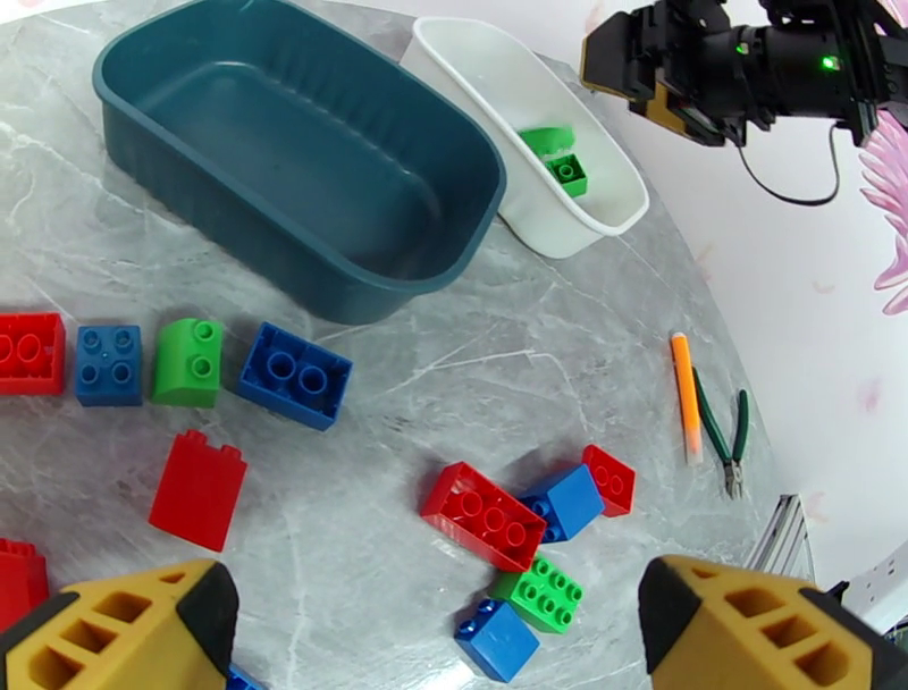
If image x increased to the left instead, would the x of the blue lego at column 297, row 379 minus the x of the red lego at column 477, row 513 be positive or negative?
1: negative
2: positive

2

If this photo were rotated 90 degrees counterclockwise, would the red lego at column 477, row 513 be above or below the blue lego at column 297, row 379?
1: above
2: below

1

